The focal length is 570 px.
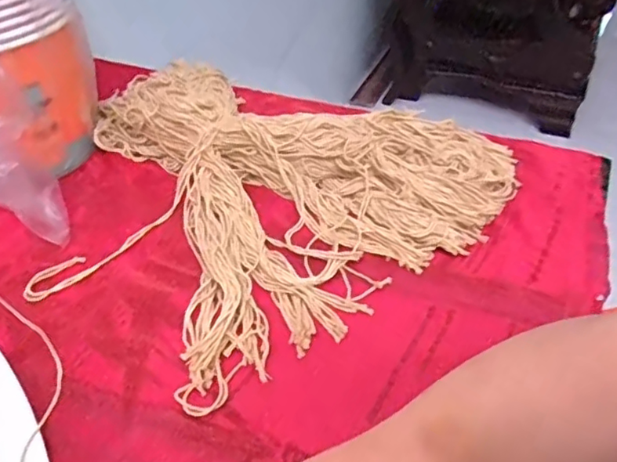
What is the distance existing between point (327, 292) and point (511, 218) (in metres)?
0.165

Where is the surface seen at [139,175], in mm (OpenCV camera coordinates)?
(-156, -52, 529)

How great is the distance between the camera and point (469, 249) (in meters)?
0.429

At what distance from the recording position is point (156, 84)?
1.853ft

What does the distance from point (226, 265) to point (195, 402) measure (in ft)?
0.343

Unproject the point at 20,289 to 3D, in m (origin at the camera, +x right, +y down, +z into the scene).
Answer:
(-0.209, 0.042, 0.417)

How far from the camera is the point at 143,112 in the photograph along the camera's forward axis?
20.83 inches

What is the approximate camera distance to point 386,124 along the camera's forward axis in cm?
51.1

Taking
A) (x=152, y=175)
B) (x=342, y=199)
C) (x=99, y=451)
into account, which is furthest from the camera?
(x=152, y=175)

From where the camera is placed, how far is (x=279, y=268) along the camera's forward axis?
1.381 ft

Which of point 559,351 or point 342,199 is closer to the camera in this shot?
point 559,351

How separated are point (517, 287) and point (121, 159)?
14.66 inches

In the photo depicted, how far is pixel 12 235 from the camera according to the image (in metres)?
0.461

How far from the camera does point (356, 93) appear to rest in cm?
214.5

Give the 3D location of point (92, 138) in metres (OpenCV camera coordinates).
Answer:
(-0.206, -0.088, 0.544)

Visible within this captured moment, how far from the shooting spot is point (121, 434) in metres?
0.329

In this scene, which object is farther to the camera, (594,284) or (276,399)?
(594,284)

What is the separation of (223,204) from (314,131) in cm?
10.5

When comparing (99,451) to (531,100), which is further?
(531,100)

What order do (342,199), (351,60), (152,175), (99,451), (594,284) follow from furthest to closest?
1. (351,60)
2. (152,175)
3. (342,199)
4. (594,284)
5. (99,451)

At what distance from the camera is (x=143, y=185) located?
1.694 feet

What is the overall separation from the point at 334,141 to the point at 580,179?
0.212 m

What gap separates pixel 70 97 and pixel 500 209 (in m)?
0.377
